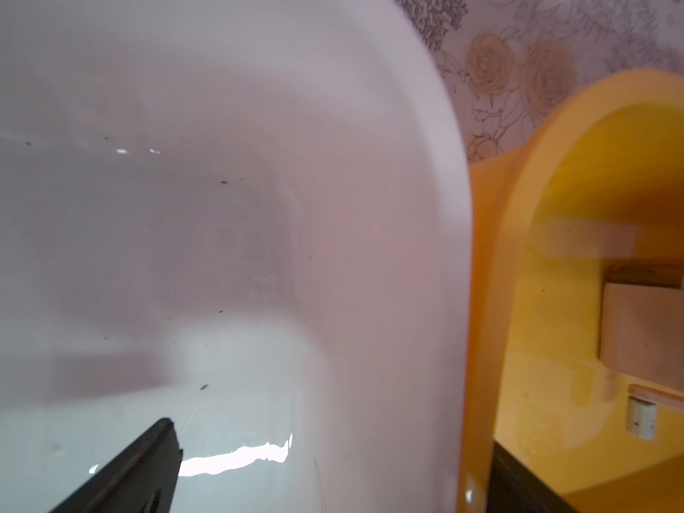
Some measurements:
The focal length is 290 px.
Please compute the straight-line distance between the surface at 529,349 and the surface at 593,324. Report lengths in centimeters. Leave out the unit. Answer: 5
For this image, is the camera closer to the surface at 529,349 or not, when compared with the surface at 140,457? Return a boolean. Answer: false
Depth comparison between the surface at 480,422 and the surface at 228,285: which is farther? Answer: surface at 228,285
